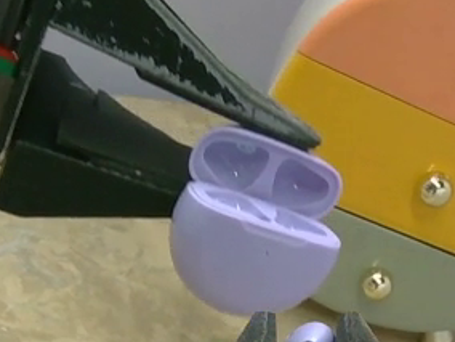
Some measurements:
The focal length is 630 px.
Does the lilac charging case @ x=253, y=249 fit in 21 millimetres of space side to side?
no
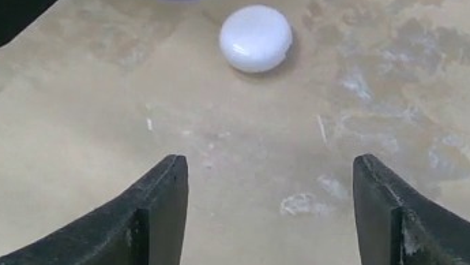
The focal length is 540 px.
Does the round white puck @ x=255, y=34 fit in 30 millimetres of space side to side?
no
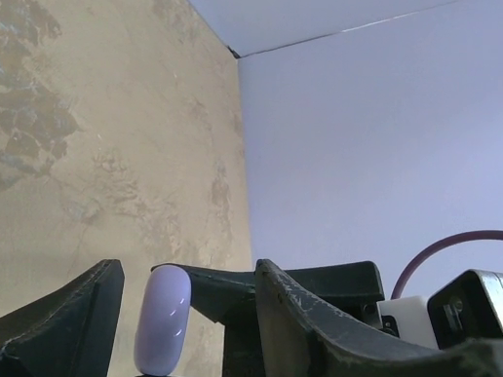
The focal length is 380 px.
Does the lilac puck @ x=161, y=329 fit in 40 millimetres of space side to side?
yes
